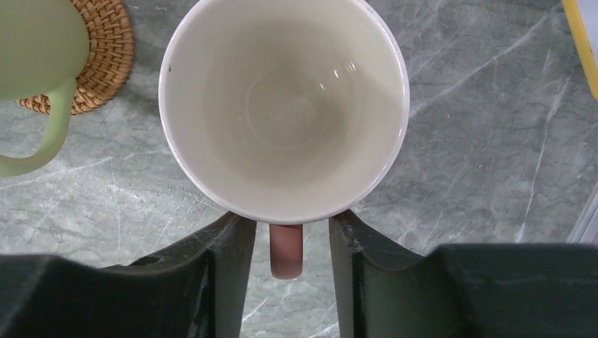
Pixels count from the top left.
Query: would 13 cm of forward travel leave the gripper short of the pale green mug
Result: No
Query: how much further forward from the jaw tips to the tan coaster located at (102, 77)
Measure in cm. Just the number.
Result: 8.6
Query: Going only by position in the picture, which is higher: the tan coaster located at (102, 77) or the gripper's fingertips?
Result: The tan coaster located at (102, 77)
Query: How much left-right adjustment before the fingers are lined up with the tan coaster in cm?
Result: left: 12.3
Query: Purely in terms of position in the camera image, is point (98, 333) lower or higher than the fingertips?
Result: Lower
